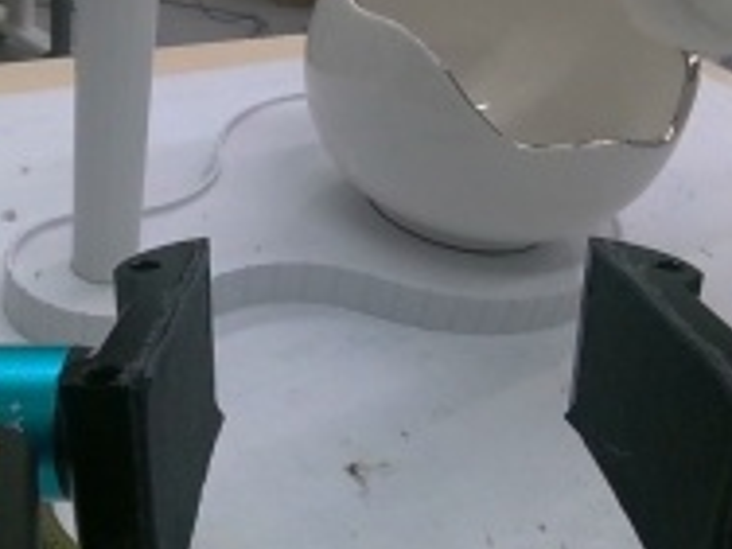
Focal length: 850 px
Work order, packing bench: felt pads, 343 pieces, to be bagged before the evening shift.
### Along the optical axis, what's the offset from the spot at pixel x=153, y=395 to the spot at pixel x=457, y=360?
Approximately 20.3 centimeters.

### I want to know how far the spot at pixel x=644, y=391 is from the camera.
Approximately 9.3 centimeters.

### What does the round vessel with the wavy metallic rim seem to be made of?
It seems to be made of glazed ceramic or porcelain.

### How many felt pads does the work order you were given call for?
The work order calls for 343 pieces of felt pads.

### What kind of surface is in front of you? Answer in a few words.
A white, slightly dirty tabletop

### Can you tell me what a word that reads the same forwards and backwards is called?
A word that reads the same in both directions is called a palindrome.

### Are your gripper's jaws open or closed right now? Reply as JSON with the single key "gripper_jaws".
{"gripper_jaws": "open"}

### Is distance camera to the bowl at x=473, y=126 smaller than 20 centimeters?
No.

